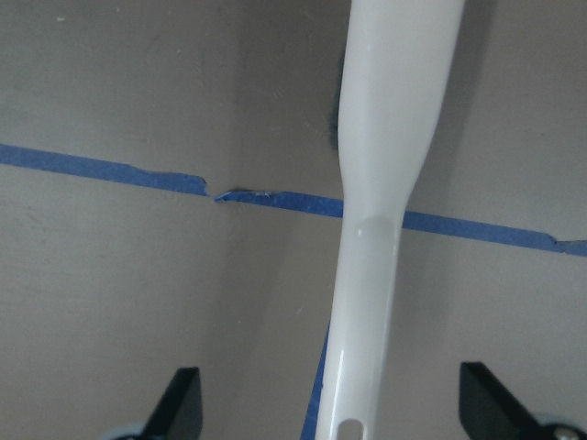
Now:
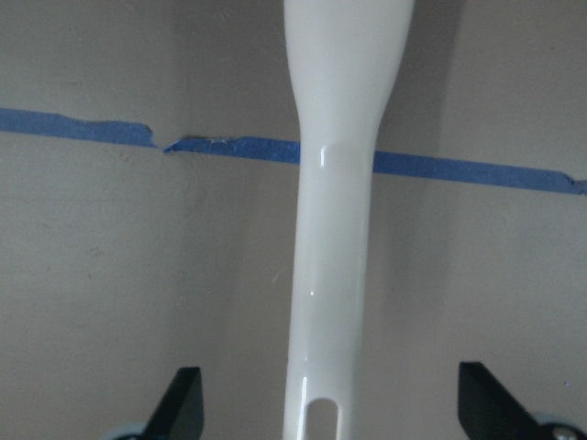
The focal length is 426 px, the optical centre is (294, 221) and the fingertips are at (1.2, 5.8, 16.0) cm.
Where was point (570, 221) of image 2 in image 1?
[552, 274]
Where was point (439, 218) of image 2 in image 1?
[443, 267]
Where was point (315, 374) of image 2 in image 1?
[346, 400]
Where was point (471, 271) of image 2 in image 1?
[468, 313]
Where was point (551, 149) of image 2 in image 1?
[539, 215]
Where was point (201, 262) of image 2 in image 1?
[236, 294]
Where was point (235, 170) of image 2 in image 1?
[273, 219]
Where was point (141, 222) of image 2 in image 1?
[188, 258]
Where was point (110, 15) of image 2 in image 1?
[182, 88]
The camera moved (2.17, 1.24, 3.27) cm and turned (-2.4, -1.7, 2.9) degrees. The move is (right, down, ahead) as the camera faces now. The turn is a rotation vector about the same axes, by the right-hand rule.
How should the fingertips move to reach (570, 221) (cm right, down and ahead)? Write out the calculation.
Match in image 1: (552, 274)
Lens distortion: small
Without the rotation = (552, 274) rotated by (2.4, 1.7, -2.9) degrees = (571, 243)
Shift in y = 243 - 221 = 22 px
Pixels from centre = 243 - 221 = 22 px
Depth = (focal length · move down - pixels from centre · move ahead) / shift = (426 · 1.24 - 22 · 3.27) / 22 = (528.24 - 71.94) / 22 = 456.3 / 22 = 20.7 cm
Right of the camera = (x - centre x) · depth / focal length = (570 - 294) · 20.7 / 426 = 13.4 cm
Down from the camera = (y - centre y) · depth / focal length = (221 - 221) · 20.7 / 426 = 0.0 cm
Offset = (right, down, depth) - fingertips = (13.4, 0.0, 20.7) - (1.2, 5.8, 16.0) = (12.2, -5.8, 4.7) cm
Would closing now pinch that exact spot? no
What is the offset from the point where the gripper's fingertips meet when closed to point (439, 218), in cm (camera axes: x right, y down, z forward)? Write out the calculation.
Match in image 1: (443, 267)
Lens distortion: small
Without the rotation = (443, 267) rotated by (2.4, 1.7, -2.9) degrees = (459, 241)
Shift in y = 241 - 218 = 23 px
Pixels from centre = 241 - 221 = 20 px
Depth = (focal length · move down - pixels from centre · move ahead) / shift = (426 · 1.24 - 20 · 3.27) / 23 = (528.24 - 65.4) / 23 = 462.84 / 23 = 20.1 cm
Right of the camera = (x - centre x) · depth / focal length = (439 - 294) · 20.1 / 426 = 6.8 cm
Down from the camera = (y - centre y) · depth / focal length = (218 - 221) · 20.1 / 426 = -0.1 cm
Offset = (right, down, depth) - fingertips = (6.8, -0.1, 20.1) - (1.2, 5.8, 16.0) = (5.6, -5.9, 4.1) cm
Would closing now pinch that exact spot? no
